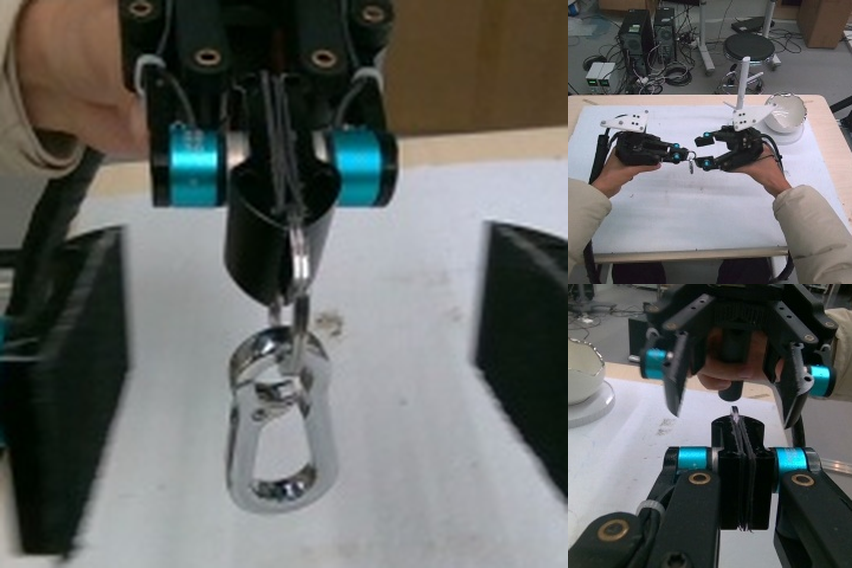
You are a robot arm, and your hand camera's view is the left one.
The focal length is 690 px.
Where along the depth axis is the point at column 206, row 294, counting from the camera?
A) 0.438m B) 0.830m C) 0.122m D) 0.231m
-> A
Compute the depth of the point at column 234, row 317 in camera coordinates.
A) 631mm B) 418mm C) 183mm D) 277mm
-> B
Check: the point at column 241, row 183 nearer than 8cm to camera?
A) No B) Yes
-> A
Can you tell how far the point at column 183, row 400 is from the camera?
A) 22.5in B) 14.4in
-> B
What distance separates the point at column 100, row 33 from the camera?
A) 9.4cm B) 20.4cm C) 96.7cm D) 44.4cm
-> B
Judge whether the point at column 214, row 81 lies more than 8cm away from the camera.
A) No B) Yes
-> B
